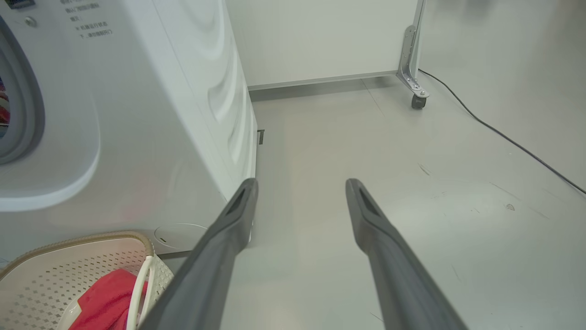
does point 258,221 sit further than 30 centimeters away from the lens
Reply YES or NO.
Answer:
YES.
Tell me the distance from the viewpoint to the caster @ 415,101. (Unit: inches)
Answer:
Roughly 27.6 inches.
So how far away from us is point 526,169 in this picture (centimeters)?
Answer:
The depth is 49.8 centimeters.
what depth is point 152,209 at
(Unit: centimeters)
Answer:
Approximately 31.1 centimeters.
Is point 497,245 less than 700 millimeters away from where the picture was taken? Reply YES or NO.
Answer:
YES.
